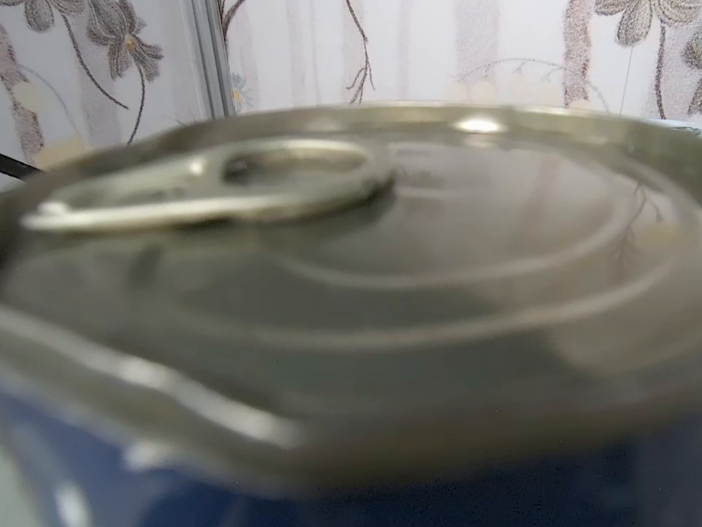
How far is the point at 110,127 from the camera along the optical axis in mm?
723

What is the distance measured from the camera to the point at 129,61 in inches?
28.51

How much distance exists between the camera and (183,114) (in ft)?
2.612

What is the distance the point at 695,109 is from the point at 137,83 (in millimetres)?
705

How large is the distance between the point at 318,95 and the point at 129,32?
261 mm

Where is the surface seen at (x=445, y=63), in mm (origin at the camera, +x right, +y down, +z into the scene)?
(118, -224, 579)

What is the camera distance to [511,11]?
1.675 ft

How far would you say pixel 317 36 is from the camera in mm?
681

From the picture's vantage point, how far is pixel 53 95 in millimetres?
666

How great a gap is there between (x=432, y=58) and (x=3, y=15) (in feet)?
1.607

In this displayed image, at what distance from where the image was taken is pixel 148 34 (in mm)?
733

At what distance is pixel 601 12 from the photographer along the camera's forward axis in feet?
1.498

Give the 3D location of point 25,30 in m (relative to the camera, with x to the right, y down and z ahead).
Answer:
(-0.372, -0.252, 0.632)

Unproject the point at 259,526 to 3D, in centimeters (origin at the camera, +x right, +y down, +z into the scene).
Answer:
(-1.2, 3.5, 6.9)

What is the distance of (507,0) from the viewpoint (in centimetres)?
51.0
